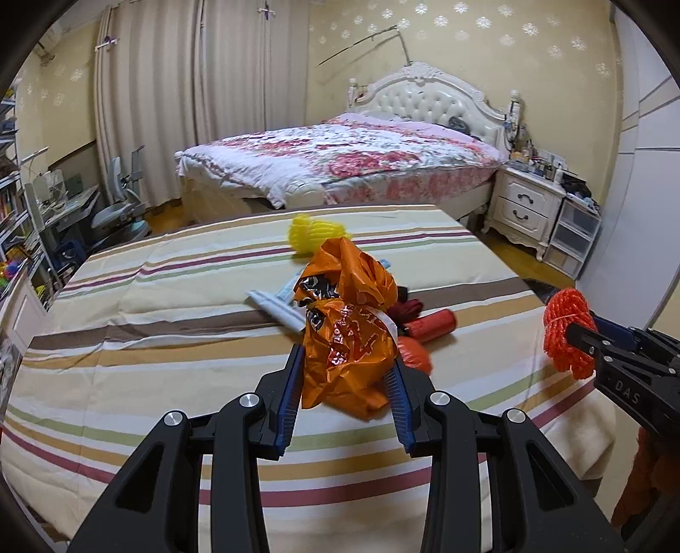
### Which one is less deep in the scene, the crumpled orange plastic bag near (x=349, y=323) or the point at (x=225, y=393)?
the crumpled orange plastic bag near (x=349, y=323)

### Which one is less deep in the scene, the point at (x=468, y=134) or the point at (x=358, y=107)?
the point at (x=468, y=134)

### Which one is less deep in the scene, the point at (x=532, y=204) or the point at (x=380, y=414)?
the point at (x=380, y=414)

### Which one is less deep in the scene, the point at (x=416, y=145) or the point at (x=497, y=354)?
the point at (x=497, y=354)

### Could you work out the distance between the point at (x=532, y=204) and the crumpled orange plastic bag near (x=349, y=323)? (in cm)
190.3 centimeters

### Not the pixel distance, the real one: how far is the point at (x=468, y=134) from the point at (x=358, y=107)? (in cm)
136.2 centimeters

